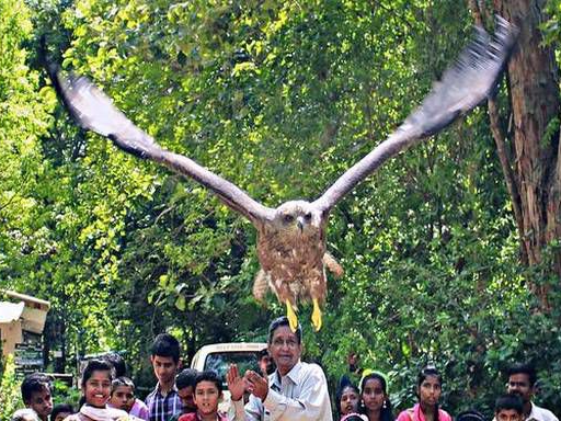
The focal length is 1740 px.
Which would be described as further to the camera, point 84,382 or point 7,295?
point 7,295

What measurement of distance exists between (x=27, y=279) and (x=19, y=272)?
0.58 feet

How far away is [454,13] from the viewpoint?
1575 centimetres

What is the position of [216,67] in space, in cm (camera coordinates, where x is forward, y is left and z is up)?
(1693, 62, 139)

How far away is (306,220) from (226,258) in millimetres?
10869

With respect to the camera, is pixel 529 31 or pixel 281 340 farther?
pixel 529 31

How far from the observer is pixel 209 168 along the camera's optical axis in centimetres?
1673

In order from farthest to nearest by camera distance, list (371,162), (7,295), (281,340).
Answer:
(7,295)
(371,162)
(281,340)

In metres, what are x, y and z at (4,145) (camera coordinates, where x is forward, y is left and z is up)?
(18.30, 2.90, 0.69)

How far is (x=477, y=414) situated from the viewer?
1132cm

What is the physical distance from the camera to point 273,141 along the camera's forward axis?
650 inches

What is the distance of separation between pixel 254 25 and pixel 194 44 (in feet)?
3.16

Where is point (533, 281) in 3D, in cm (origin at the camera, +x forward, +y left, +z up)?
(1460, -212, -59)

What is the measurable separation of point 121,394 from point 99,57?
7.01m

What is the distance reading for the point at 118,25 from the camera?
16788mm

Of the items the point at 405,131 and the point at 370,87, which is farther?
the point at 370,87

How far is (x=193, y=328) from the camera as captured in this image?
25212 millimetres

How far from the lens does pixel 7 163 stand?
18264 millimetres

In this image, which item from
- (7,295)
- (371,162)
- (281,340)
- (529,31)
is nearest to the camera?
(281,340)

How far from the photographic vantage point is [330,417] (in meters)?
9.15

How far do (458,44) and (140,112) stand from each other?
3267 mm

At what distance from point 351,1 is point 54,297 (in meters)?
6.62

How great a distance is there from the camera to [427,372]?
11.2 metres
